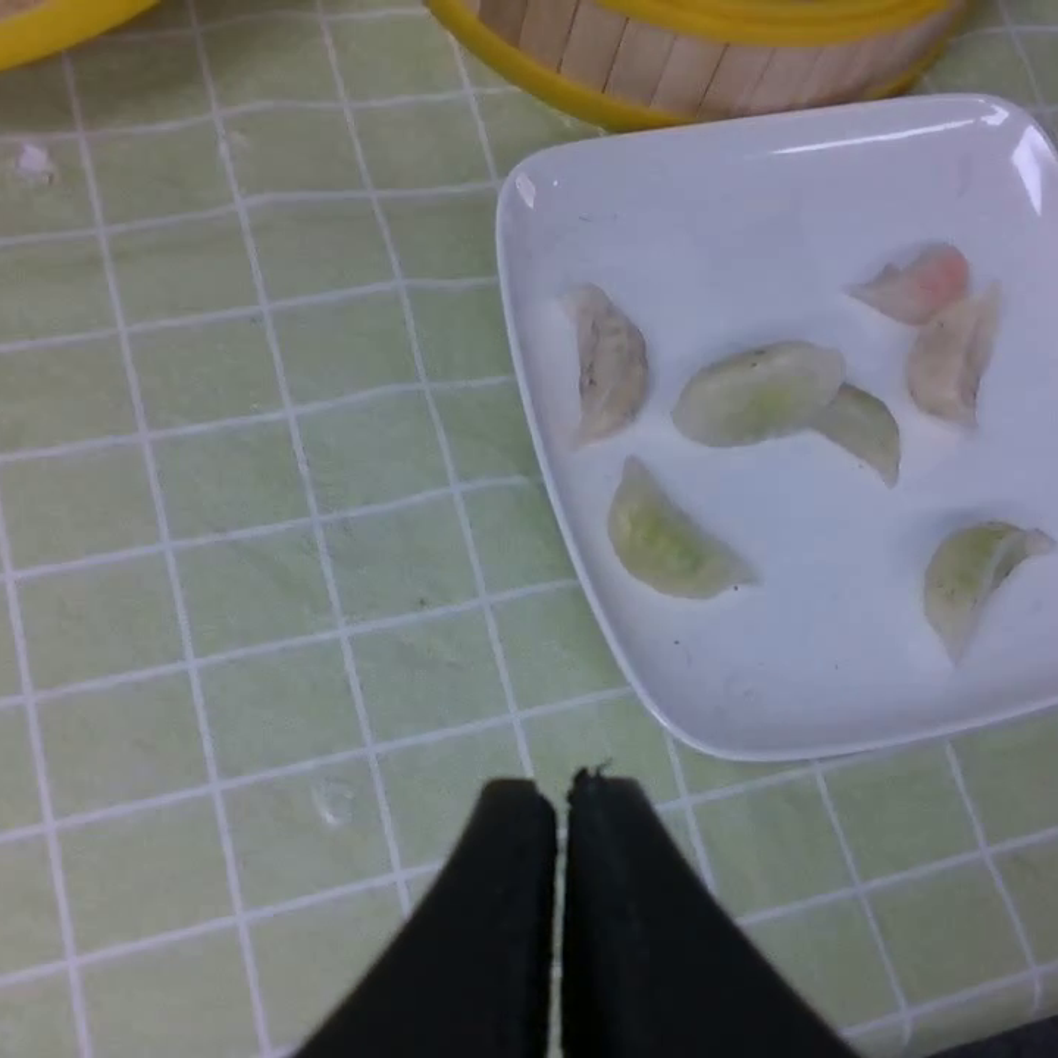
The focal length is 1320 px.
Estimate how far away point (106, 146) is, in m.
0.468
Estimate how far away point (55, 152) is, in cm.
46.4
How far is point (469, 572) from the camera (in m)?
0.439
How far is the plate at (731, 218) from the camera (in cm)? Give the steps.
Actual size: about 23.5 cm
Edge pixels: (773, 116), (954, 729)
Size in the image = sqrt((954 - 773)^2 + (729 - 116)^2) = 639 px
Distance from the camera = focal length * actual size / size in the image = 1320 * 23.5 / 639 = 48.5 cm
